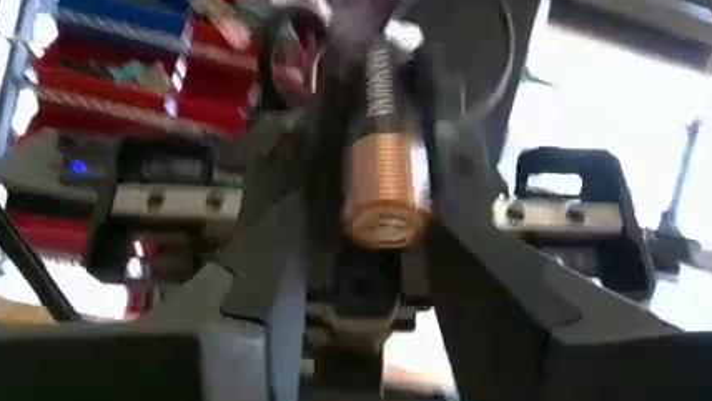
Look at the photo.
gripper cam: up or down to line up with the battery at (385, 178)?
Up
